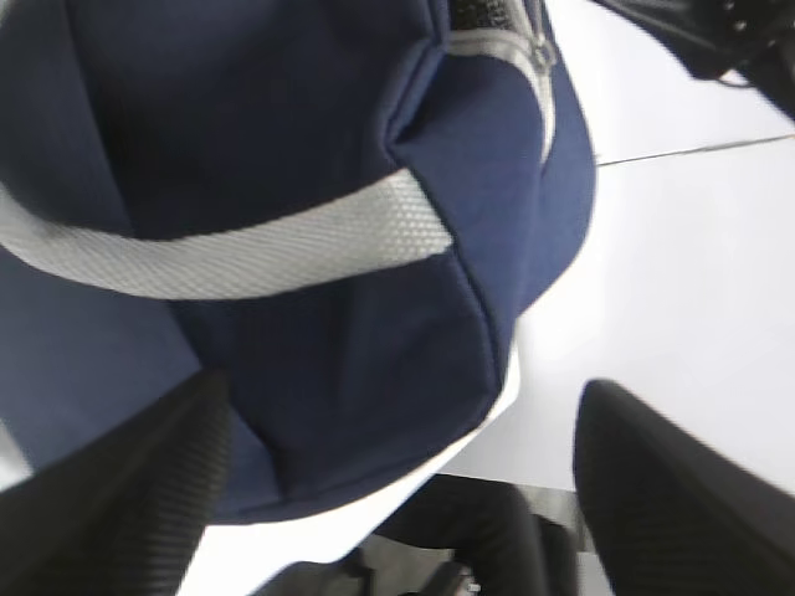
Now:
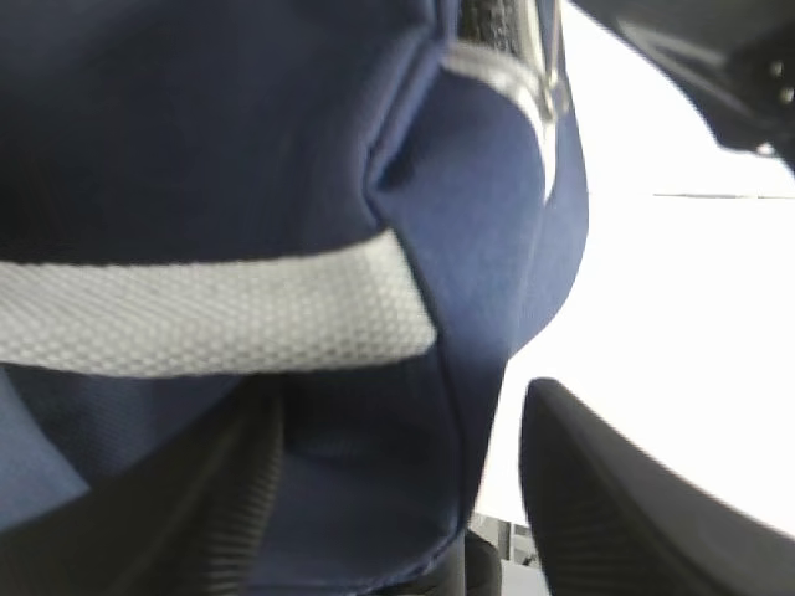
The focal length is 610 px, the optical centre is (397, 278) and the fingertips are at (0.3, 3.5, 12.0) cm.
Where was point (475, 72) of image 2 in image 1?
[476, 50]
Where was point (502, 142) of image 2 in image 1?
[501, 95]
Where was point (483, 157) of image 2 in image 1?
[485, 109]
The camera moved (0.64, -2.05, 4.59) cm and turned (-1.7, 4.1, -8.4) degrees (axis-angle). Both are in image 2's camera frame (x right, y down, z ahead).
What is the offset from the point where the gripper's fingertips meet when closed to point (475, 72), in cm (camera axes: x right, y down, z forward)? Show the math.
Same point in image 1: (476, 50)
Lens distortion: small, but the point shifts too little to triangulate reliably
Estimated depth ~ 10.4 cm
Right of the camera = (x - centre x) * depth / focal length = (475 - 397) * 10.4 / 610 = 1.3 cm
Down from the camera = (y - centre y) * depth / focal length = (72 - 278) * 10.4 / 610 = -3.5 cm
From the fingertips = (right, down, depth) - fingertips = (1.3, -3.5, 10.4) - (0.3, 3.5, 12.0) = (1.0, -7.0, -1.6) cm
Between the fingers? no
